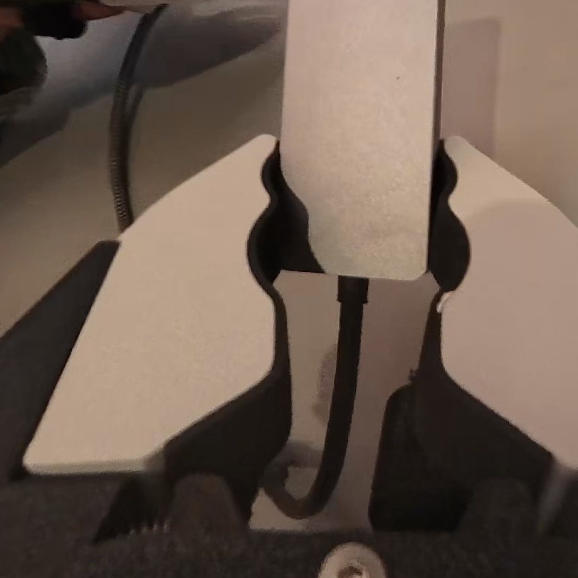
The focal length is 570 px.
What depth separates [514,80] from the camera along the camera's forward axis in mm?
194

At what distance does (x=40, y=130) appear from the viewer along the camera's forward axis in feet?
1.216

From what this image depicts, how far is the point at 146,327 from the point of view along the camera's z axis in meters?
0.083

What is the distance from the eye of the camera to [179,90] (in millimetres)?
302

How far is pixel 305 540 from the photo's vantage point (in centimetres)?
5.7

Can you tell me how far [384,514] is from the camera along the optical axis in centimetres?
20.4

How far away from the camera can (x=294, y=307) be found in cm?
23.7

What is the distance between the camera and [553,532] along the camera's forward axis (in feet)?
0.223

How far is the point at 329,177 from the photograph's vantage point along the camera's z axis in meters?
0.112
